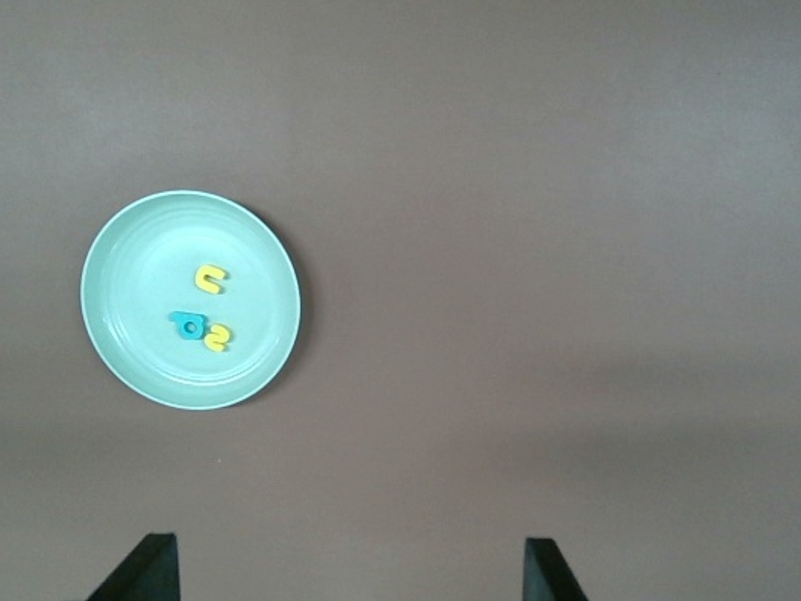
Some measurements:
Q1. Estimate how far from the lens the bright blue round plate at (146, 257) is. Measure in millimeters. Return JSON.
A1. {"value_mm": 537}

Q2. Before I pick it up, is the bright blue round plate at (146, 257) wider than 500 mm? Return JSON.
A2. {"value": false}

